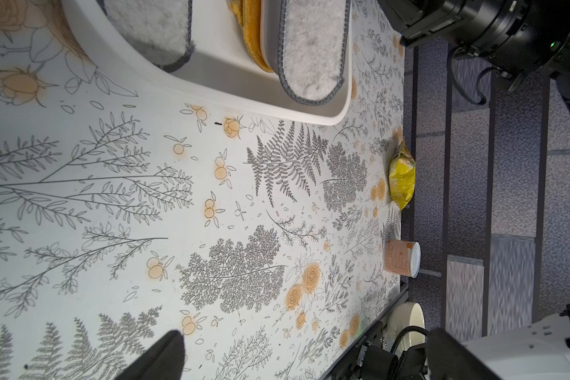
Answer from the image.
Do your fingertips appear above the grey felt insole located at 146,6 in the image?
No.
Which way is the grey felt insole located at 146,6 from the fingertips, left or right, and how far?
Left by 3.9 in.
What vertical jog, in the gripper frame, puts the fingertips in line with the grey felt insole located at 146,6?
Up by 4.7 in.
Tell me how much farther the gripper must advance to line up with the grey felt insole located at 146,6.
5.2 in.
